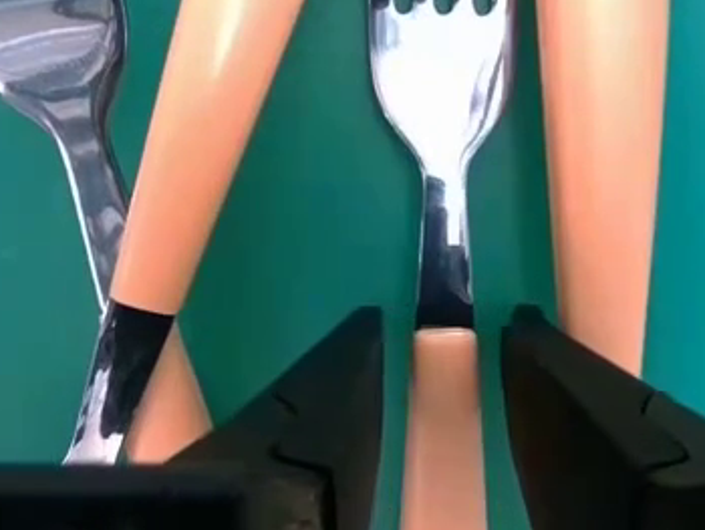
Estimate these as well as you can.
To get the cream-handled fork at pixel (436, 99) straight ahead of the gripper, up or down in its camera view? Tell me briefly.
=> The answer is up.
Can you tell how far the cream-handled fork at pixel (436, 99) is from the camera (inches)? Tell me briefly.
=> Its depth is about 4.0 in.
